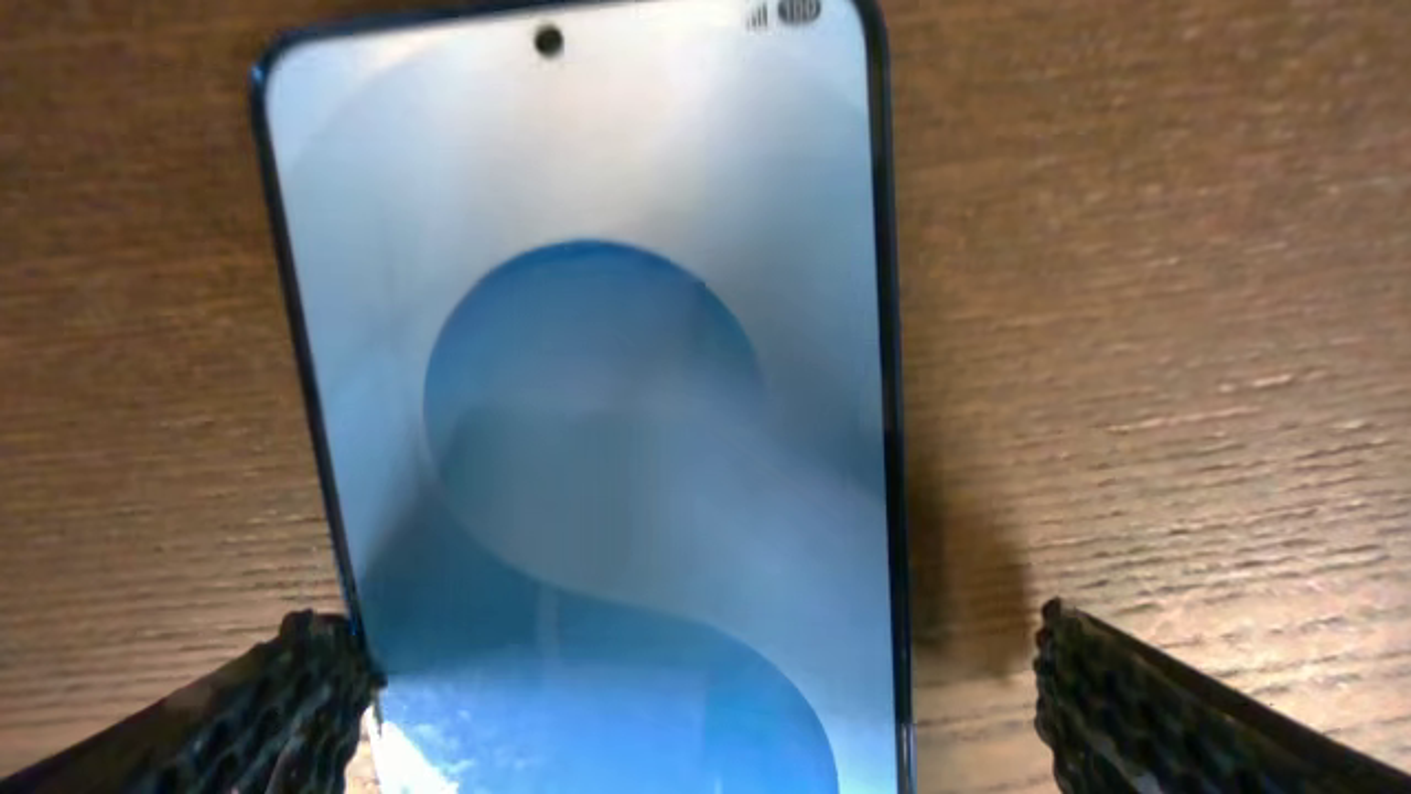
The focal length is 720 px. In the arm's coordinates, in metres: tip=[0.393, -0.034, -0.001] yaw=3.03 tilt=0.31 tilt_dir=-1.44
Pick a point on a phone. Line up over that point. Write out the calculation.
Phone: at (580, 177)
Where the gripper would land: (700, 652)
Error right in the image ≈ -0.015 m
Error up in the image ≈ 0.061 m
Image right, in the arm's axes = (cos(yaw), sin(yaw)) = (cos(3.03), sin(3.03)) = (-0.994, 0.111)
Image up, in the arm's axes = (-sin(yaw), cos(yaw)) = (-0.111, -0.994)
Move = error right · image right + error up · image up = -0.015 · (-0.994, 0.111) + 0.061 · (-0.111, -0.994) = (0.008, -0.062) m
Target = tip + move = (0.393, -0.034) + (0.008, -0.062) = (0.401, -0.096) m
Distance to move = √(0.008² + (-0.062)²) = 0.063 m
Lined up already (within 0.02 m)? 0.063 ≥ 0.02, so no
